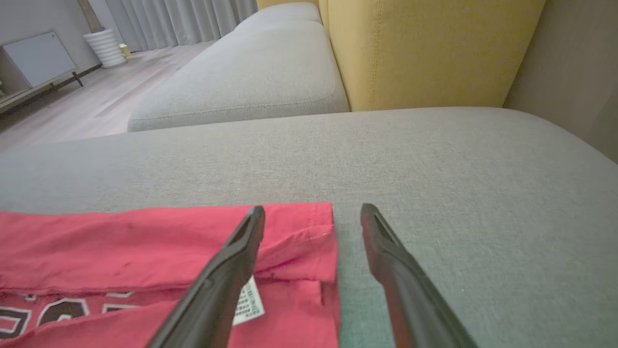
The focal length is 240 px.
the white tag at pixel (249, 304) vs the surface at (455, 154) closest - the white tag at pixel (249, 304)
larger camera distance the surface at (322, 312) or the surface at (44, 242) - the surface at (44, 242)
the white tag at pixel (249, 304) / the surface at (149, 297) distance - 8 centimetres
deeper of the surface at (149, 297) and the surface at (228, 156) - the surface at (228, 156)
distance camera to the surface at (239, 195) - 24 centimetres
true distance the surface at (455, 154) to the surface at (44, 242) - 40 centimetres
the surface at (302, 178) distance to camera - 25 centimetres
